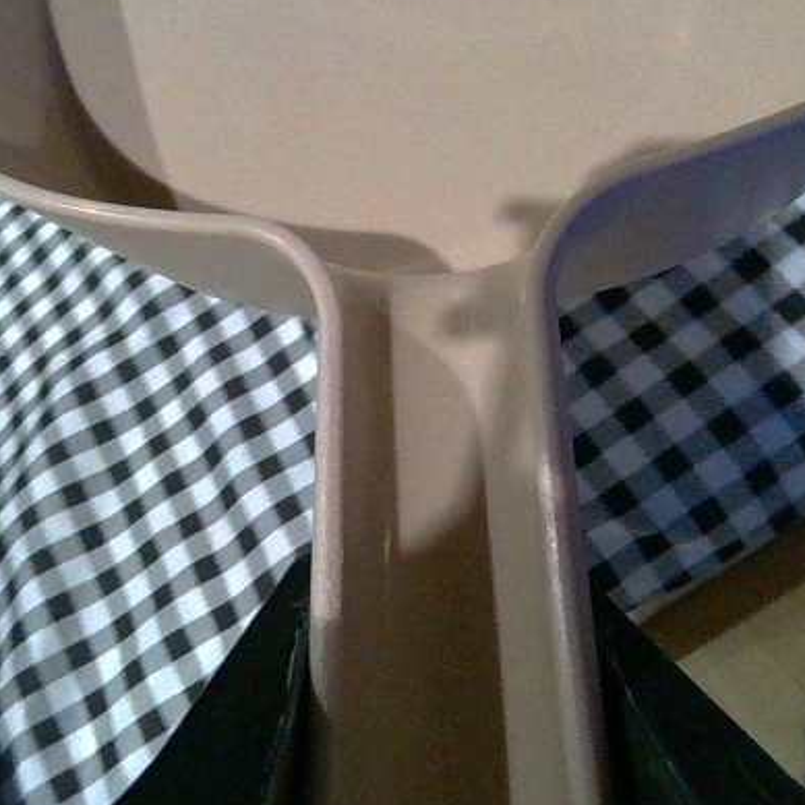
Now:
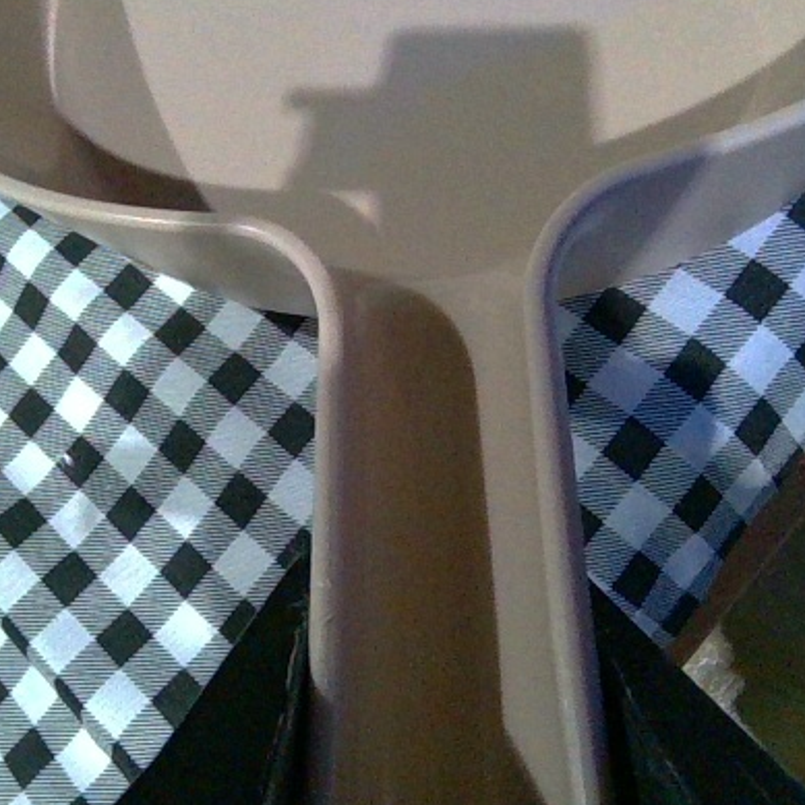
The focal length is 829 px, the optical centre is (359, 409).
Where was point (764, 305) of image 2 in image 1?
out of view
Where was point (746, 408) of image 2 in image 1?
out of view
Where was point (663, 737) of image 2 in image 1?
on the gripper
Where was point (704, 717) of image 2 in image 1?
on the gripper
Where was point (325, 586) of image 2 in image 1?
moved
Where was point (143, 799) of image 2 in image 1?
on the gripper
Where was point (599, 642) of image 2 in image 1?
on the gripper
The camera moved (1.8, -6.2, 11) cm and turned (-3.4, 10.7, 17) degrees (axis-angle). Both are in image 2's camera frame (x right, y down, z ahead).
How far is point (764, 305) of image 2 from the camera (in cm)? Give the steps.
Same point in image 1: out of view, so can't triangulate
Estimated depth ≈ 17.3 cm
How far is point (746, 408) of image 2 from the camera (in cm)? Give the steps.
Same point in image 1: out of view, so can't triangulate
Estimated depth ≈ 17.4 cm
